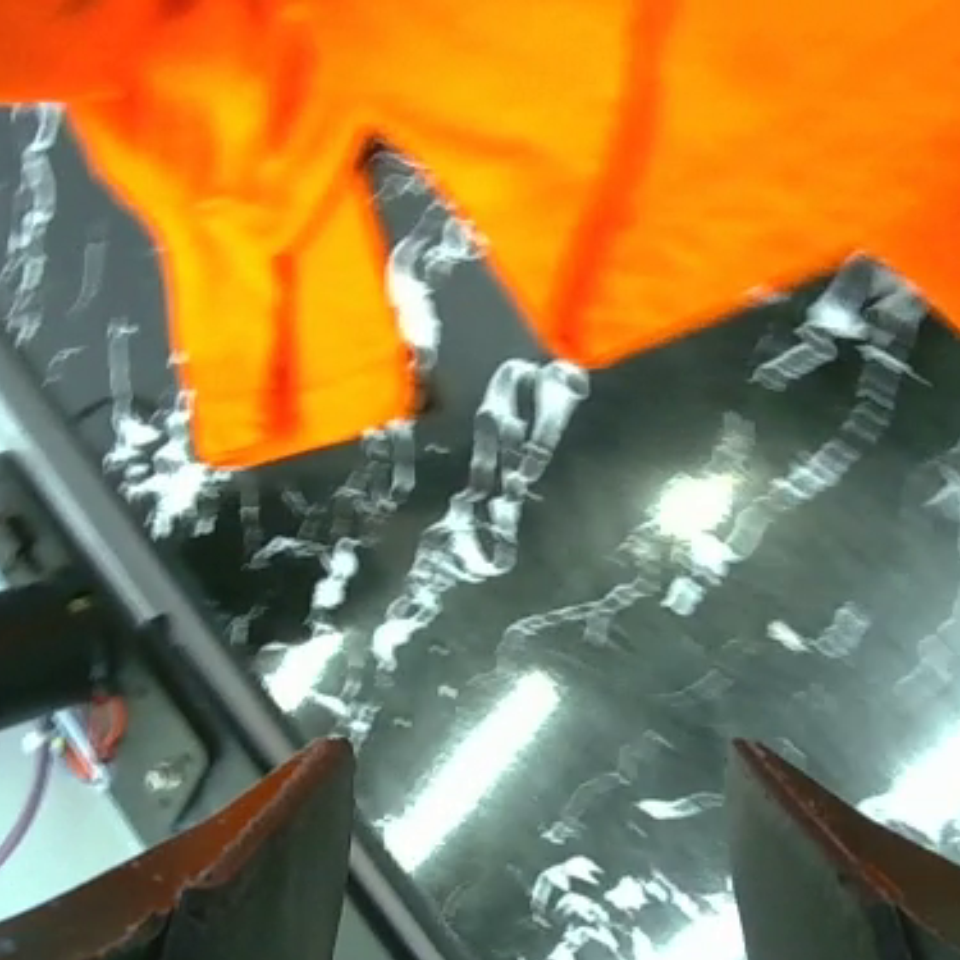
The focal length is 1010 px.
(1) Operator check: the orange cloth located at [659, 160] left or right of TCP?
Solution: right
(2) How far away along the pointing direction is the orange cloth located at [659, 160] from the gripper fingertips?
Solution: 6.7 inches.
